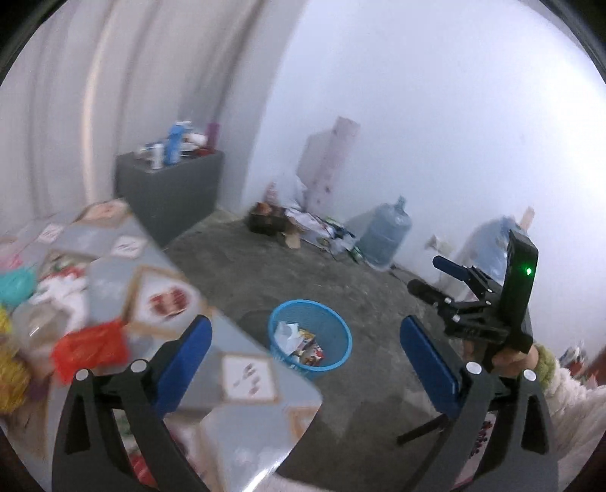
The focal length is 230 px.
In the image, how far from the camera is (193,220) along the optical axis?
1.183 meters

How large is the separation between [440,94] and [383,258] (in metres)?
1.161

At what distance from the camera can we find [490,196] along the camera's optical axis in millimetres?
1141

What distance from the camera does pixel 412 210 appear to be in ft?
4.651

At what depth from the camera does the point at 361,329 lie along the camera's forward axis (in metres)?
1.012

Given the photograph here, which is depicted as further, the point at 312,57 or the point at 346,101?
the point at 346,101

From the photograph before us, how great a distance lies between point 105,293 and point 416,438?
1.034 meters

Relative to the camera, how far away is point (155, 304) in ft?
0.902

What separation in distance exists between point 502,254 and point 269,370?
1.505 meters

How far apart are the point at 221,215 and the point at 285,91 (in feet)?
2.777

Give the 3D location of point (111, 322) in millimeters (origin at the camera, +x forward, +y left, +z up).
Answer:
(219, 248, -85)

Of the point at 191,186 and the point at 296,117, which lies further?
the point at 296,117

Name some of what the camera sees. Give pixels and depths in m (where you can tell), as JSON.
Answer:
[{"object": "bag", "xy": [89, 346]}, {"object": "bin", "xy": [333, 326], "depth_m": 0.736}, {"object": "bench", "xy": [242, 420], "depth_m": 0.200}, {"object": "cabinet", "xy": [171, 189], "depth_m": 0.895}]

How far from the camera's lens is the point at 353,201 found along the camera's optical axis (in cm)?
155.4

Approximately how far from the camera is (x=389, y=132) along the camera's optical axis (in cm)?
126.1

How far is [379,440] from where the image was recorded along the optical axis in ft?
1.957

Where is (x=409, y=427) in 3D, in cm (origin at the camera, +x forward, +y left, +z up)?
(65.5, -40.7, -65.4)

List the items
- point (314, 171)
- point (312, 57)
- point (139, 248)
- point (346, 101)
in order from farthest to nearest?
point (314, 171), point (346, 101), point (312, 57), point (139, 248)
